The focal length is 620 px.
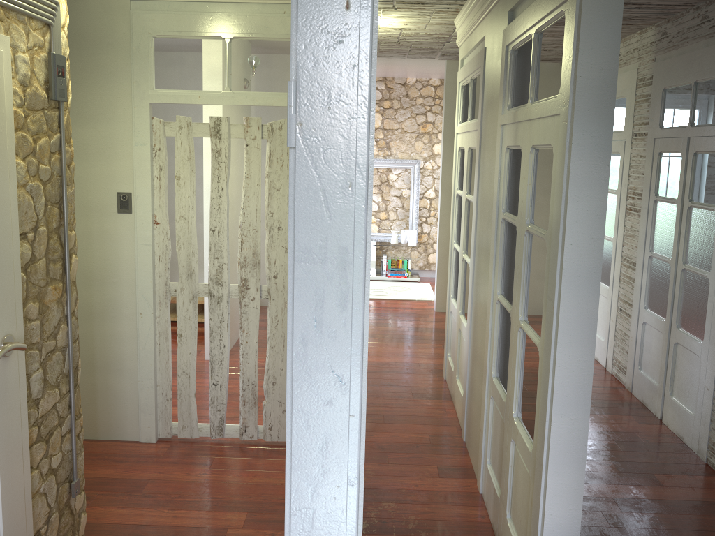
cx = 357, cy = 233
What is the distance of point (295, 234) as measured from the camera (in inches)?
38.2

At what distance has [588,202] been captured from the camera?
2.15 meters

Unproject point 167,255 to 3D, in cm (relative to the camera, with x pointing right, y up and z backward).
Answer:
(-120, -14, -391)

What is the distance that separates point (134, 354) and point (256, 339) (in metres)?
0.79

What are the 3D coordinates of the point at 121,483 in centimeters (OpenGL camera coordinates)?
(-135, -143, -355)

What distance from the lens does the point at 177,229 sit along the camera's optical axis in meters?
3.89

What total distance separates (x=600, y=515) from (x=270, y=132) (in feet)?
9.43

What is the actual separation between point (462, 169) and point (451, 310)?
1156mm

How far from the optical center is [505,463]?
2.96m

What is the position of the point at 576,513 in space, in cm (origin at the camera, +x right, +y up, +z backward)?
(81, -104, -230)

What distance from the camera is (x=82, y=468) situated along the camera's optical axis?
2809mm

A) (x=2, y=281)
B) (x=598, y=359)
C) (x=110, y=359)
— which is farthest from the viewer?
(x=598, y=359)

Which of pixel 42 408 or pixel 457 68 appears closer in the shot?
pixel 42 408

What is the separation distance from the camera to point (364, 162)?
0.97 m

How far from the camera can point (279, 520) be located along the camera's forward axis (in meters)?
3.23

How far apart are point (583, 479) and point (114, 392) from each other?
2976mm

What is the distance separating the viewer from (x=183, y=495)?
3.44 metres

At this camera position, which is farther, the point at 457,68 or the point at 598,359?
the point at 457,68

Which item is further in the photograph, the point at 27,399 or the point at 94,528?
the point at 94,528

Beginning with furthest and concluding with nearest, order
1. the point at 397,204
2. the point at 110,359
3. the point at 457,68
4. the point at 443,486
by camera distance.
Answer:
the point at 397,204
the point at 457,68
the point at 110,359
the point at 443,486

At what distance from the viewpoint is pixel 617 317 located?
545 cm

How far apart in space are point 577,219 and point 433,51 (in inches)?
189

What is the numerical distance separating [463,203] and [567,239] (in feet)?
7.89
